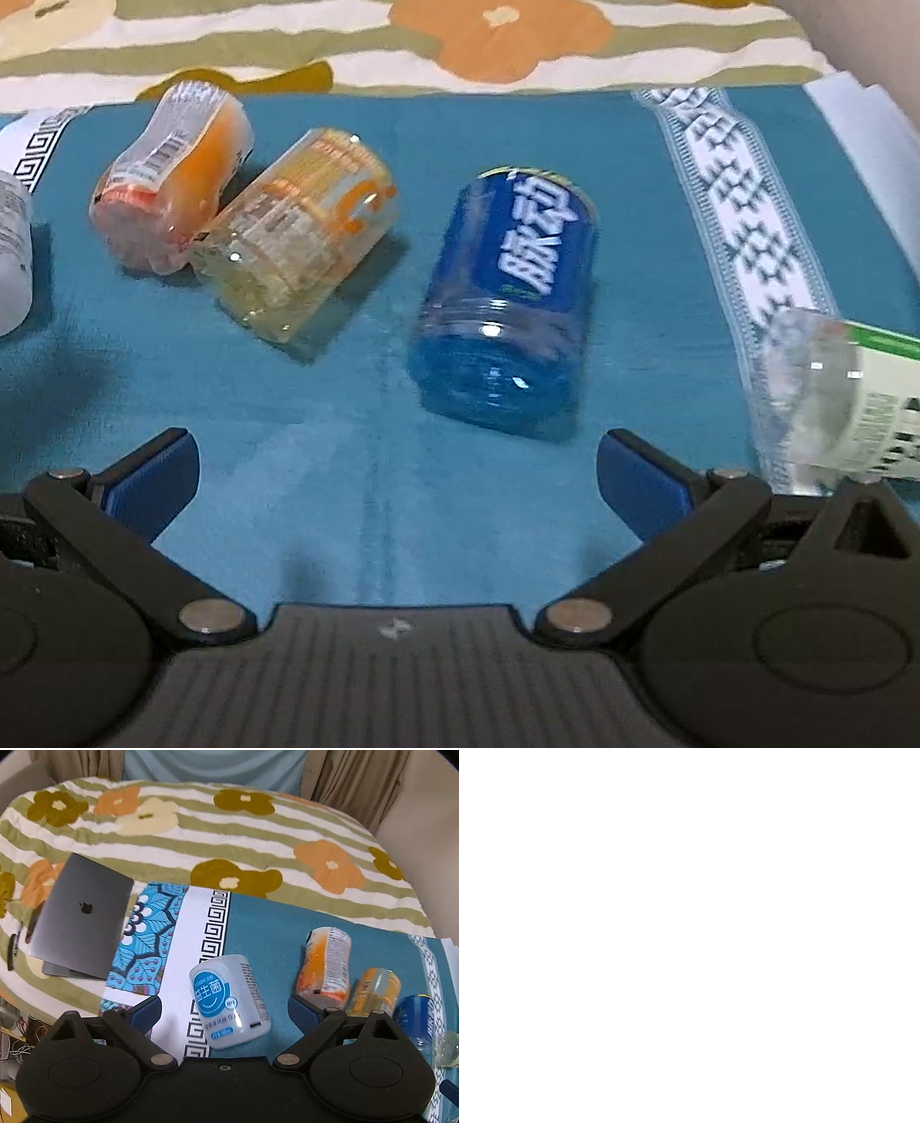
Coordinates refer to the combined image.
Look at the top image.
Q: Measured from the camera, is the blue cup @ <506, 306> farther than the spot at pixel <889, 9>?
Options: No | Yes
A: No
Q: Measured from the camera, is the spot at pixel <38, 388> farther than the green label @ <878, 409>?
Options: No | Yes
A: Yes
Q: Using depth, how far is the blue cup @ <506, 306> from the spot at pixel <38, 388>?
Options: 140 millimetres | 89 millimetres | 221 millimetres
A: 221 millimetres
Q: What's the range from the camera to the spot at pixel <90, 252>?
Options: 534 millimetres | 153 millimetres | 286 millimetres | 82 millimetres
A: 286 millimetres
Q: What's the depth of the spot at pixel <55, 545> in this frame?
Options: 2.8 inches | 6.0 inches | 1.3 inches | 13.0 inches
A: 2.8 inches
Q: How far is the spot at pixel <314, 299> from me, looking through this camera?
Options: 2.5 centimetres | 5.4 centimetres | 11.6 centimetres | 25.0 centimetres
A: 25.0 centimetres
